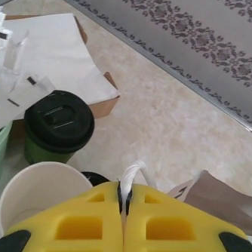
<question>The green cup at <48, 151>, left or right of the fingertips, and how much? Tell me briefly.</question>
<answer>That's 0.090m left.</answer>
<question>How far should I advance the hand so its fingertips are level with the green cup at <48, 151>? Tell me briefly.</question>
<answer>0.212m more.</answer>
